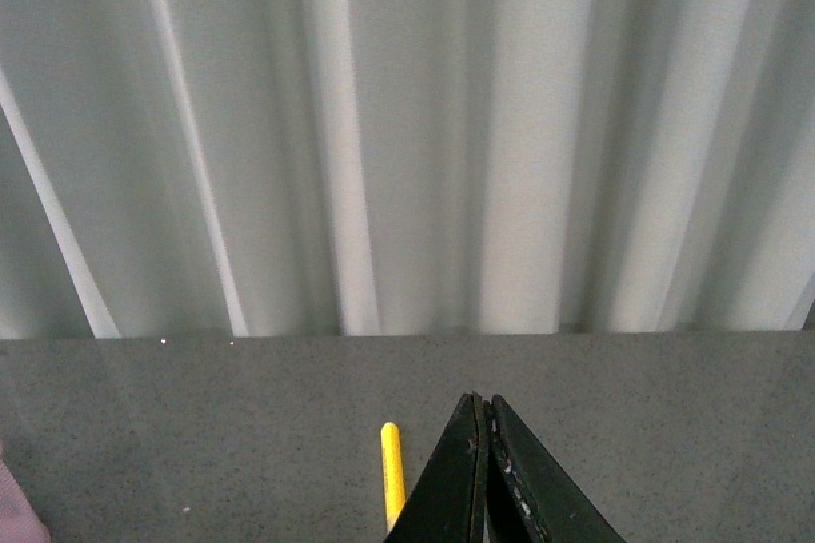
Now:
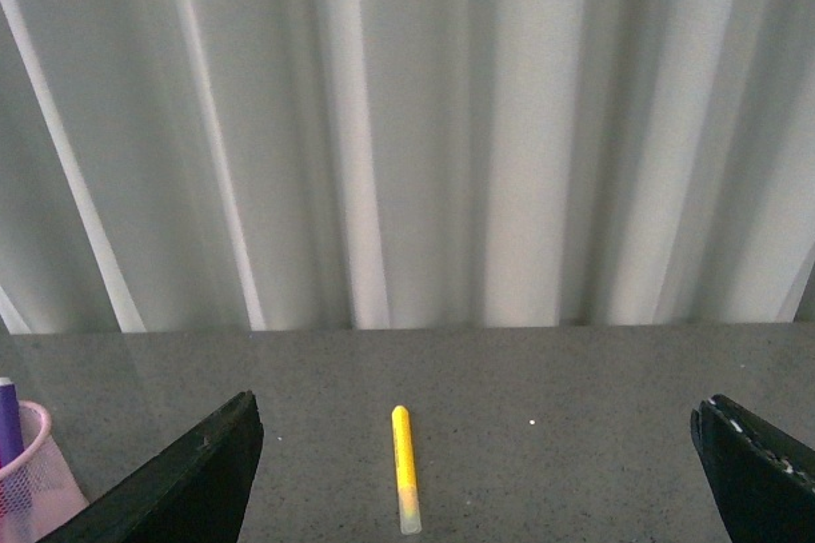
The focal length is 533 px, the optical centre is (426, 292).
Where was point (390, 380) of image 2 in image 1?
[379, 393]
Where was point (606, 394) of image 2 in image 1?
[608, 409]
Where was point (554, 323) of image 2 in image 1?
[553, 330]
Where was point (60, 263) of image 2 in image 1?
[28, 264]
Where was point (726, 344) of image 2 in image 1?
[733, 354]
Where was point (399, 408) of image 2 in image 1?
[389, 425]
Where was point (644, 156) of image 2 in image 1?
[651, 156]
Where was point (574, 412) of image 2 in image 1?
[575, 429]
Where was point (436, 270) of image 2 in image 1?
[429, 273]
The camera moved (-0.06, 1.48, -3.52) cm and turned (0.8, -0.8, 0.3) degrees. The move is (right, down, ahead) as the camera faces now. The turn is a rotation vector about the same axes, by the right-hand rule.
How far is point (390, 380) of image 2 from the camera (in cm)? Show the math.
Match in image 1: (379, 393)
Lens distortion: small
With the camera's turn undone = (379, 393) rotated by (-0.8, 0.8, -0.3) degrees = (387, 401)
Disparity in y = 401 - 380 = 21 px
Pixels from centre = 401 - 292 = 109 px
Depth = (focal length · move down - pixels from centre · move ahead) / disparity = (533 · 1.48 - 109 · (-3.52)) / 21 = (788.84 - (-383.68)) / 21 = 1172.52 / 21 = 55.8 cm
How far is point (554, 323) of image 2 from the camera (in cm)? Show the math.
Match in image 1: (553, 330)
Lens distortion: small
With the camera's turn undone = (553, 330) rotated by (-0.8, 0.8, -0.3) degrees = (561, 337)
Disparity in y = 337 - 323 = 14 px
Pixels from centre = 337 - 292 = 45 px
Depth = (focal length · move down - pixels from centre · move ahead) / disparity = (533 · 1.48 - 45 · (-3.52)) / 14 = (788.84 - (-158.4)) / 14 = 947.24 / 14 = 67.7 cm
